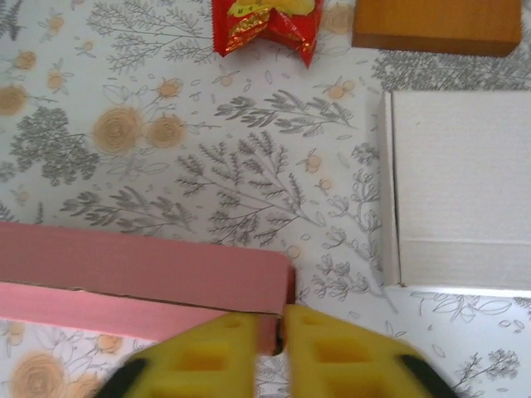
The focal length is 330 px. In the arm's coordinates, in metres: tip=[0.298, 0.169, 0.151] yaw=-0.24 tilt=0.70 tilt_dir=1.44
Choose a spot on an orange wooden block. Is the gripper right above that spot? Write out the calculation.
Orange wooden block: at (436, 25)
Where the gripper would land: (271, 322)
Gap right in the picture: about 0.120 m
Gap up in the picture: about 0.197 m
Picture right, in the arm's axes = (cos(yaw), sin(yaw)) = (cos(-0.24), sin(-0.24)) = (0.971, -0.238)
Picture up, in the arm's axes = (-sin(yaw), cos(yaw)) = (0.238, 0.971)
Move = gap right * picture right + gap up * picture up = 0.120 * (0.971, -0.238) + 0.197 * (0.238, 0.971) = (0.163, 0.163) m
New position = tip + move = (0.298, 0.169) + (0.163, 0.163) = (0.461, 0.332) m
Distance to move = sqrt(0.163^2 + 0.163^2) = 0.231 m
Lined up (within 0.02 m)? 0.231 >= 0.02, so no
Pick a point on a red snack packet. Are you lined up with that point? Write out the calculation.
Red snack packet: at (266, 21)
Where the gripper would land: (271, 322)
Gap right in the picture: about -0.008 m
Gap up in the picture: about 0.194 m
Picture right, in the arm's axes = (cos(yaw), sin(yaw)) = (cos(-0.24), sin(-0.24)) = (0.971, -0.238)
Picture up, in the arm's axes = (-sin(yaw), cos(yaw)) = (0.238, 0.971)
Move = gap right * picture right + gap up * picture up = -0.008 * (0.971, -0.238) + 0.194 * (0.238, 0.971) = (0.038, 0.190) m
New position = tip + move = (0.298, 0.169) + (0.038, 0.190) = (0.336, 0.359) m
Distance to move = sqrt(0.038^2 + 0.190^2) = 0.194 m
Lined up (within 0.02 m)? 0.194 >= 0.02, so no
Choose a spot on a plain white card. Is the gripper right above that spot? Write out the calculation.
Plain white card: at (460, 182)
Where the gripper would land: (271, 322)
Gap right in the picture: about 0.111 m
Gap up in the picture: about 0.071 m
Picture right, in the arm's axes = (cos(yaw), sin(yaw)) = (cos(-0.24), sin(-0.24)) = (0.971, -0.238)
Picture up, in the arm's axes = (-sin(yaw), cos(yaw)) = (0.238, 0.971)
Move = gap right * picture right + gap up * picture up = 0.111 * (0.971, -0.238) + 0.071 * (0.238, 0.971) = (0.125, 0.043) m
New position = tip + move = (0.298, 0.169) + (0.125, 0.043) = (0.423, 0.212) m
Distance to move = sqrt(0.125^2 + 0.043^2) = 0.132 m
Lined up (within 0.02 m)? 0.132 >= 0.02, so no
